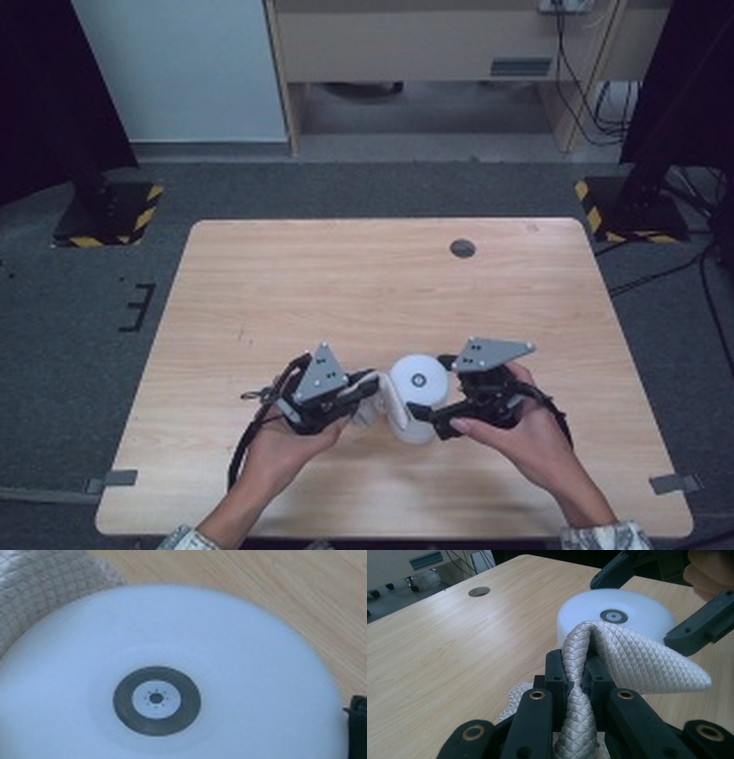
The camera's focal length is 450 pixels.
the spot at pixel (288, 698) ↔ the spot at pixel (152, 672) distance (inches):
1
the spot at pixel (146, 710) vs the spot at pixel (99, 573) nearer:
spot at pixel (146, 710)
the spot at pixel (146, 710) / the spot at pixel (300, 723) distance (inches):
1
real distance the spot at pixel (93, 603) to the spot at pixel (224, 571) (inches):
9
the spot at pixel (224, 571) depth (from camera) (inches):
13
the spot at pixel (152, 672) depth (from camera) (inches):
4
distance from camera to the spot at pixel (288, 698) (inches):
4
